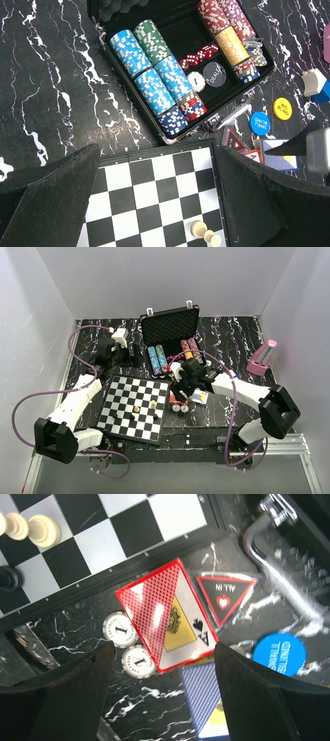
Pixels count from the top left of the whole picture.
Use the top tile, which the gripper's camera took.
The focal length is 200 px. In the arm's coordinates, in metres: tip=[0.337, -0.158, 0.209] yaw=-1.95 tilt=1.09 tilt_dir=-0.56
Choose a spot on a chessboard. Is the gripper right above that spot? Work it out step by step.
Chessboard: pixel (155, 206)
Spot straight below the gripper: (123, 156)
Gap right in the picture ≈ 0.052 m
Gap up in the picture ≈ -0.075 m
Picture right, in the arm's axes = (cos(yaw), sin(yaw)) = (cos(-1.95), sin(-1.95)) = (-0.370, -0.929)
Picture up, in the arm's axes = (-sin(yaw), cos(yaw)) = (0.929, -0.370)
Move = gap right · picture right + gap up · picture up = 0.052 · (-0.370, -0.929) + (-0.075) · (0.929, -0.370) = (-0.089, -0.021) m
Target = tip + move = (0.337, -0.158) + (-0.089, -0.021) = (0.248, -0.179) m
Length of the move = √((-0.089)² + (-0.021)²) = 0.091 m
Lined up (within 0.02 m)? 0.091 ≥ 0.02, so no
